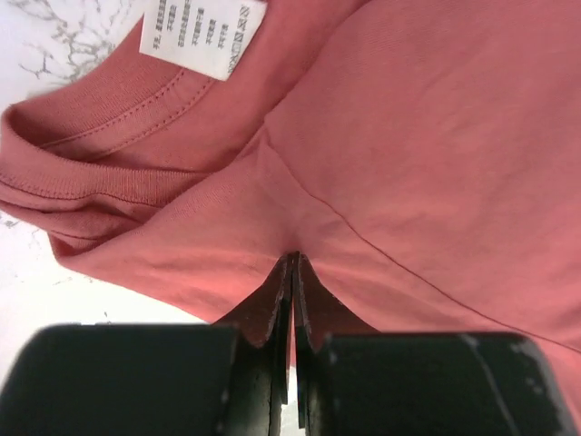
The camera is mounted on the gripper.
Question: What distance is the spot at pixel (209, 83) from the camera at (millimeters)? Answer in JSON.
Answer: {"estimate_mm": 124}

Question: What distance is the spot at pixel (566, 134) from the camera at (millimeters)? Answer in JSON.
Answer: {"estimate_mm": 138}

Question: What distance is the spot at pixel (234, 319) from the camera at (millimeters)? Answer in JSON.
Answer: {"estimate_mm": 84}

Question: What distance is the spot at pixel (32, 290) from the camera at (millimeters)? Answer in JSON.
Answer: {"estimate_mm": 172}

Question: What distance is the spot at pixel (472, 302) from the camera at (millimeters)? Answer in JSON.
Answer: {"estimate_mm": 178}

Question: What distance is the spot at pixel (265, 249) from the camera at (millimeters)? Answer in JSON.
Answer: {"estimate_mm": 156}

